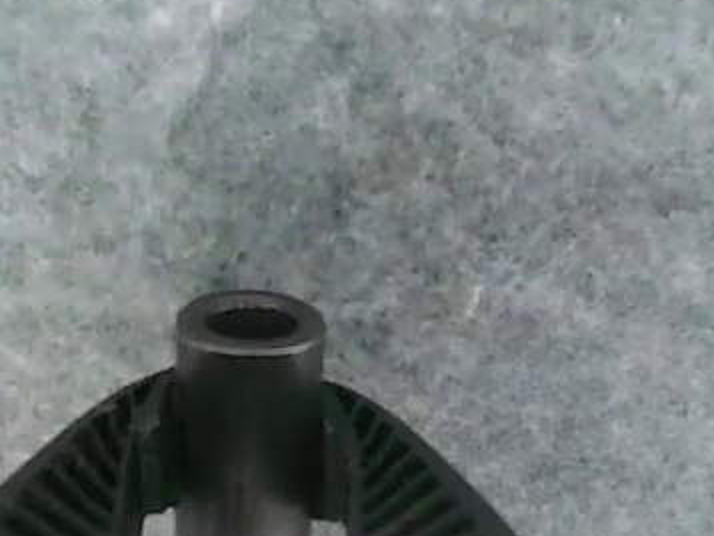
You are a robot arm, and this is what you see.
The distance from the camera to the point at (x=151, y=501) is 11.0 centimeters.
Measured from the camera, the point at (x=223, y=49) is 13.1 centimeters away.
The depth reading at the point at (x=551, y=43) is 13.5 centimeters.
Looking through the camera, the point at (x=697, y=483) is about 14.7 centimeters away.
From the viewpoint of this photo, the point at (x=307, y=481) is 11.7 centimeters away.
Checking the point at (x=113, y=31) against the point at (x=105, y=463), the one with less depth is the point at (x=105, y=463).
